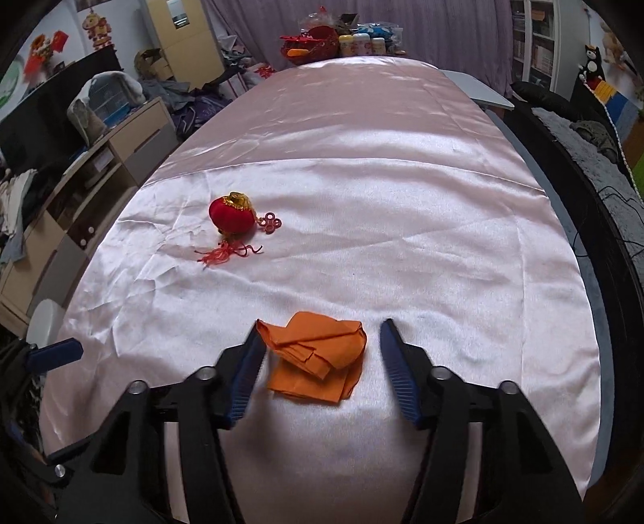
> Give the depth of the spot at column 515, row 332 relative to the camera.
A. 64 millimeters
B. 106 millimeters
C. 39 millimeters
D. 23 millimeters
B
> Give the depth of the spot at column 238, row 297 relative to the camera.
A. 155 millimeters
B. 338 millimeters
A
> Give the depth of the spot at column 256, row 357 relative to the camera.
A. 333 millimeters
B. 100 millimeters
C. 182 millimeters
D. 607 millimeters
B
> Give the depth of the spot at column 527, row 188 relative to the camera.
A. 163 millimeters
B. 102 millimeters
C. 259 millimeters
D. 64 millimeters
A
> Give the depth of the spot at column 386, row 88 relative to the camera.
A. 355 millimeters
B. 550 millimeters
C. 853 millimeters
A
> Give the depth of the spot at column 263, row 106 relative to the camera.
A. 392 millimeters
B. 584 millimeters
A
